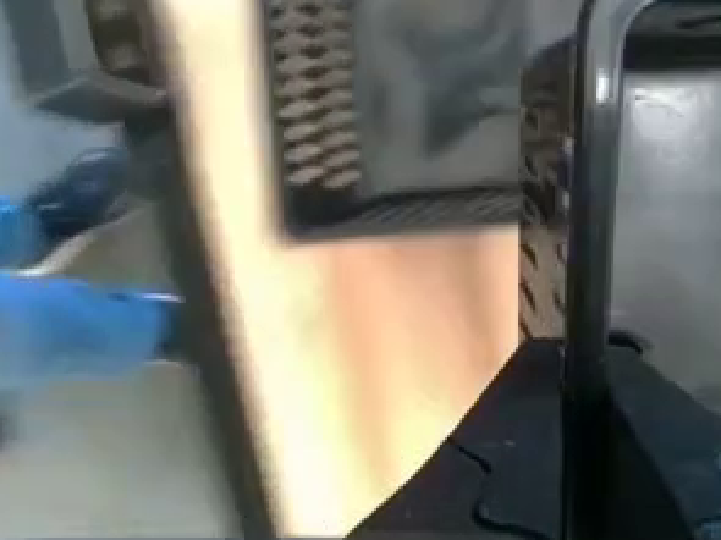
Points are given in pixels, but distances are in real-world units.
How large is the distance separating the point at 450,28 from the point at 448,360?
11.8 centimetres

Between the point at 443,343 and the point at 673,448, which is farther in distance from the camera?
the point at 443,343

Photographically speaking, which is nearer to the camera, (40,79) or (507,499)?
(507,499)

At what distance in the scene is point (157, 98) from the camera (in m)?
0.292

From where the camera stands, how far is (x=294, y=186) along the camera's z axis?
25.4cm

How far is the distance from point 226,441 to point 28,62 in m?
0.145

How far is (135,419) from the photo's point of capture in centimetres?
123.5

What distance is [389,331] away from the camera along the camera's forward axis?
0.946ft

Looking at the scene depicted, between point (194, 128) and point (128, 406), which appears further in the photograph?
point (128, 406)

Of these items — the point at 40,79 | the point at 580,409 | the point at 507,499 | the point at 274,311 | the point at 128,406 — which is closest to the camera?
the point at 507,499

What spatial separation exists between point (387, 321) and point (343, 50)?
97mm

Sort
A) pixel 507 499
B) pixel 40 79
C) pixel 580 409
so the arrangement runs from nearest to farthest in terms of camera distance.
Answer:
pixel 507 499 → pixel 580 409 → pixel 40 79

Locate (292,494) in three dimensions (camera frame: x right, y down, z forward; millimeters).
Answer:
(-23, 82, 302)

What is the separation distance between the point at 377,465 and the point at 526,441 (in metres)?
0.225

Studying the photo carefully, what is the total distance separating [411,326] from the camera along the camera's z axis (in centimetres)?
28.6

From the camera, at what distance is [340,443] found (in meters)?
0.295

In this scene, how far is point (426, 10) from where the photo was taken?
278 mm

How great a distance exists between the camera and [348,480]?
29.5cm

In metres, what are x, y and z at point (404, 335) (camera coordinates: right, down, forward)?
(0.017, 0.023, 0.287)

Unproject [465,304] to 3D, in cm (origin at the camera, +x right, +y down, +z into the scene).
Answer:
(3.8, 1.2, 28.0)

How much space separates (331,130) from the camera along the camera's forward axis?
271mm

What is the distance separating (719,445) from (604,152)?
0.033 metres

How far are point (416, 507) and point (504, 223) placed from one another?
20.4 centimetres
